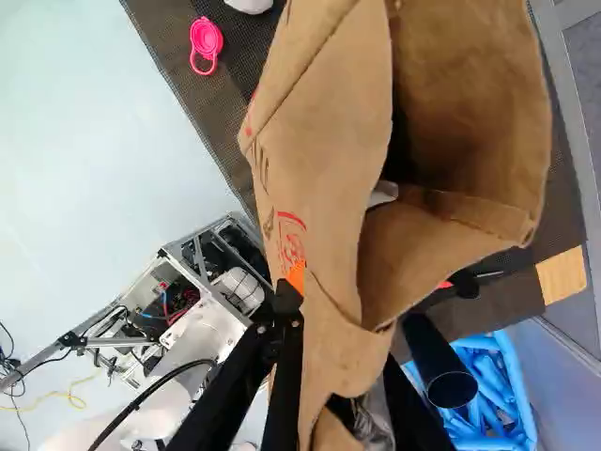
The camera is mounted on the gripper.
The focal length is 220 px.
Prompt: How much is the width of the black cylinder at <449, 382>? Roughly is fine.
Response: 3 in.

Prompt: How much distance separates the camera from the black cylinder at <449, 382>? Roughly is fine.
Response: 16 in.

